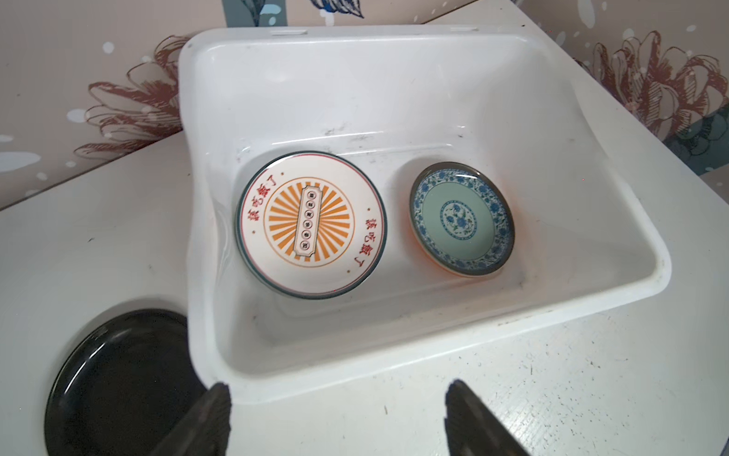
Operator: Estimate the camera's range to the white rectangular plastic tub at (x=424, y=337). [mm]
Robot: 241
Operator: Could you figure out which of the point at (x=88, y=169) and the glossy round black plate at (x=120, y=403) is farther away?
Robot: point at (x=88, y=169)
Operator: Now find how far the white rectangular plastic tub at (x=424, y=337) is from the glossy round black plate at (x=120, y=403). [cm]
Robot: 29.5
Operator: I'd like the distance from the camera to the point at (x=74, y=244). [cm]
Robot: 32.8
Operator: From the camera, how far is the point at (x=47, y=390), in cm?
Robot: 28.2
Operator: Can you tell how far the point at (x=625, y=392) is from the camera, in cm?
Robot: 42.6
